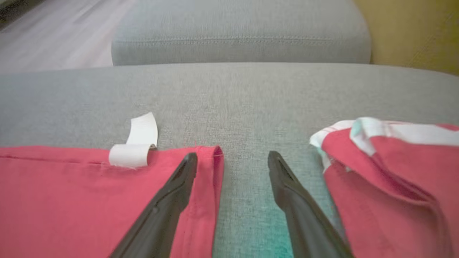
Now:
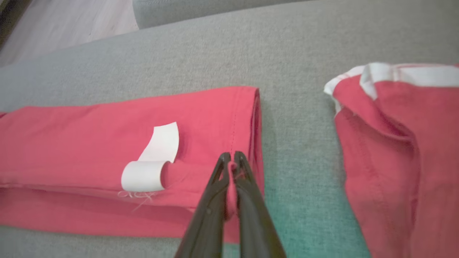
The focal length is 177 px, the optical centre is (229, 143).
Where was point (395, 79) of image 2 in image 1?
[388, 134]
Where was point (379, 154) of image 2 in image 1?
[388, 221]
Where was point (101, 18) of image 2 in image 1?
[78, 55]
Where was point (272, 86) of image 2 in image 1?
[254, 135]
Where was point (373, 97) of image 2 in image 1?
[369, 152]
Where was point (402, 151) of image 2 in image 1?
[415, 216]
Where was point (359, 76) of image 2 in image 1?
[348, 129]
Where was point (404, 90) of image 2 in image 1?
[401, 147]
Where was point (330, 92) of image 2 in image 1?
[317, 144]
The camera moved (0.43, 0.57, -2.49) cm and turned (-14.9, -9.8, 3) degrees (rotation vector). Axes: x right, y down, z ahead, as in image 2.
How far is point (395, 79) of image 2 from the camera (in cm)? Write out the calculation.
Match in image 1: (388, 134)
Lens distortion: too large to triangulate
Depth ~ 9.7 cm
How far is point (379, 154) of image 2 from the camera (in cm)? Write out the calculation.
Match in image 1: (388, 221)
Lens distortion: too large to triangulate
Depth ~ 9.4 cm
